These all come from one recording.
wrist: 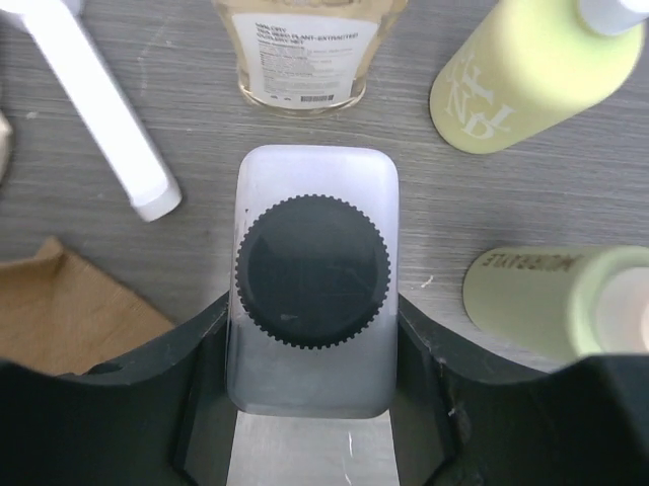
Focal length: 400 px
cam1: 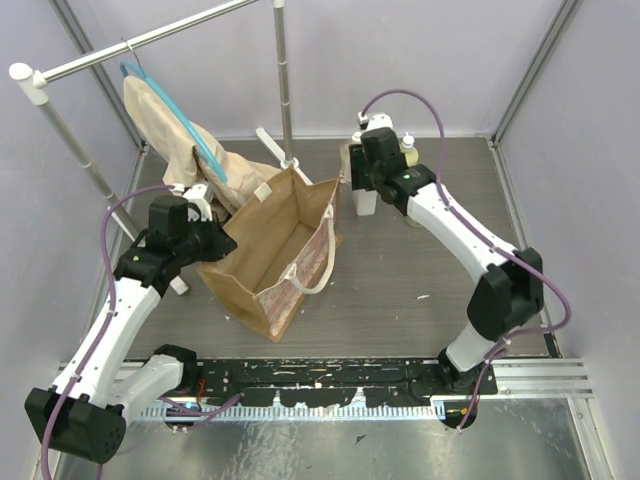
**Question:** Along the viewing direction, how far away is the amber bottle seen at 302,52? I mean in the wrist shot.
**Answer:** Roughly 195 mm.

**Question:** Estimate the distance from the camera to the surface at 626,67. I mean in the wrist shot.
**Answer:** It's roughly 194 mm from the lens.

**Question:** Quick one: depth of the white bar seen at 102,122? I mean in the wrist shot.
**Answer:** That's 268 mm.

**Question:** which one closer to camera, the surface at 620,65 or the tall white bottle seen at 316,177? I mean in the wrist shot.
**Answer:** Should be the tall white bottle seen at 316,177.

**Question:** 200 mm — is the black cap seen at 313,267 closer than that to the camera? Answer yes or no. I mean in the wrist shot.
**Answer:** Yes

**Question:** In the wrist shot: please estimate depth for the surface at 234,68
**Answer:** Its depth is about 295 mm.

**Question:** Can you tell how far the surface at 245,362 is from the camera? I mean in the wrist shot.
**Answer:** I'd say 106 mm.

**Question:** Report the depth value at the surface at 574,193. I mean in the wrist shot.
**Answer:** Approximately 315 mm.

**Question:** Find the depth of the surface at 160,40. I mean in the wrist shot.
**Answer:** Around 291 mm.

